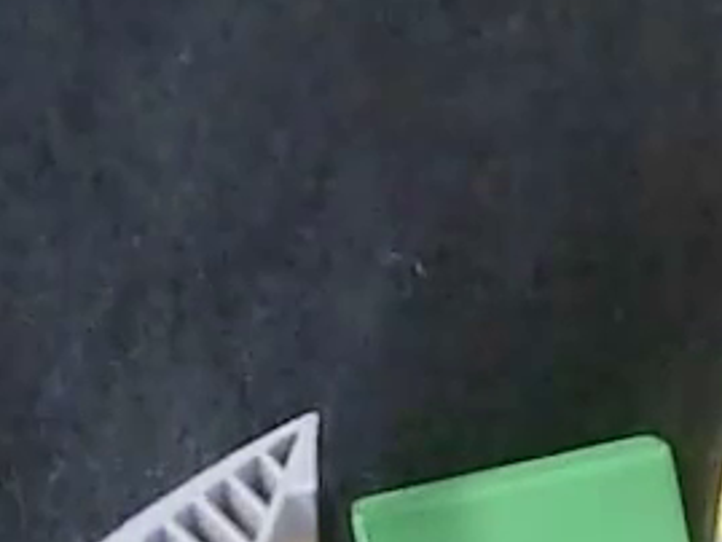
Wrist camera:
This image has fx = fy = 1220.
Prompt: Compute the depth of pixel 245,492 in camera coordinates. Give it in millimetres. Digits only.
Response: 112

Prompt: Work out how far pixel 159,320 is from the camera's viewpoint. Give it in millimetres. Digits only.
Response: 139

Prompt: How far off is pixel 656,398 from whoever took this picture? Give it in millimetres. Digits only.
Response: 136

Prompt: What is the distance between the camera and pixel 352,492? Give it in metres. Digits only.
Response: 0.139

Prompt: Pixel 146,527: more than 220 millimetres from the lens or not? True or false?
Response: False.

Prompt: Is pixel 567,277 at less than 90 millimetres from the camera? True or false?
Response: False.

